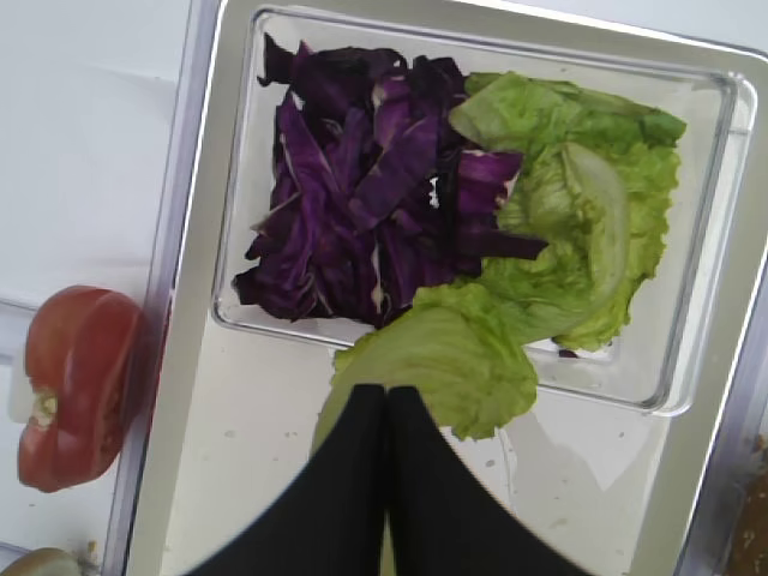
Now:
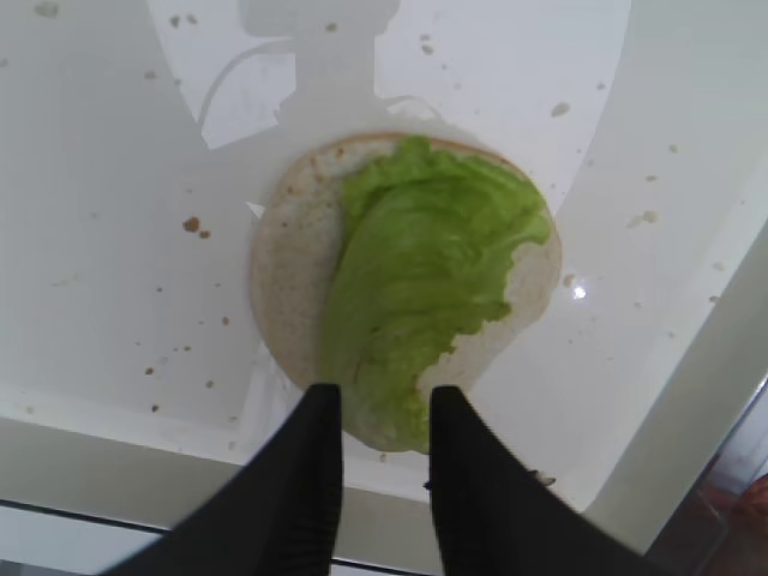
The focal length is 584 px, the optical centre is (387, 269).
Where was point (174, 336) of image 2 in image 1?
out of view
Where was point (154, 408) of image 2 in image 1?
out of view
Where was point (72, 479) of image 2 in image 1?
out of view
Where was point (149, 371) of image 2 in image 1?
out of view
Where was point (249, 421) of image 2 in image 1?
out of view
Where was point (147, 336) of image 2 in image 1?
out of view
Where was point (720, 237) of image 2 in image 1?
[611, 533]
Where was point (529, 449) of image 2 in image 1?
out of view
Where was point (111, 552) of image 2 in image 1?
out of view
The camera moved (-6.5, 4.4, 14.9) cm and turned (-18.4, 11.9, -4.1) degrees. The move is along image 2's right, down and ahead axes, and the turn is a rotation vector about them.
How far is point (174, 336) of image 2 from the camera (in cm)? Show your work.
Match in image 1: out of view, so can't triangulate
Estimated depth ≈ 18.2 cm
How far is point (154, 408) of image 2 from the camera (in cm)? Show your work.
Match in image 1: out of view, so can't triangulate
Estimated depth ≈ 19.2 cm
